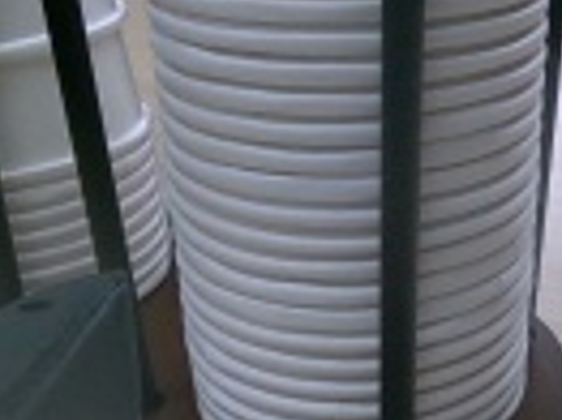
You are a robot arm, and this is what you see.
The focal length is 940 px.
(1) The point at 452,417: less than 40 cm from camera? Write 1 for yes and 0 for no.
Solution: 1
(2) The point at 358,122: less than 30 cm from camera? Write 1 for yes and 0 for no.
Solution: 1
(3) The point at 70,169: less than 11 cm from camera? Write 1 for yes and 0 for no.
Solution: 0
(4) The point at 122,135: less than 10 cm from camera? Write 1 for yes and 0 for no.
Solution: 0
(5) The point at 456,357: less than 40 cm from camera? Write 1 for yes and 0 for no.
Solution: 1
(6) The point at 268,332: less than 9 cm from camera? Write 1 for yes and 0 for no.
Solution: 0
